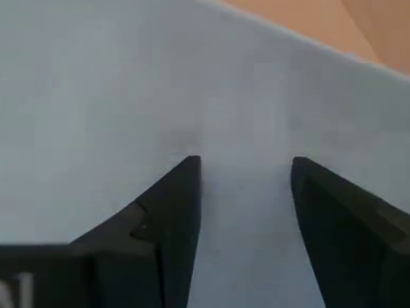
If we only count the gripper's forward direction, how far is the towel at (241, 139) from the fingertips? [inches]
0.5 inches

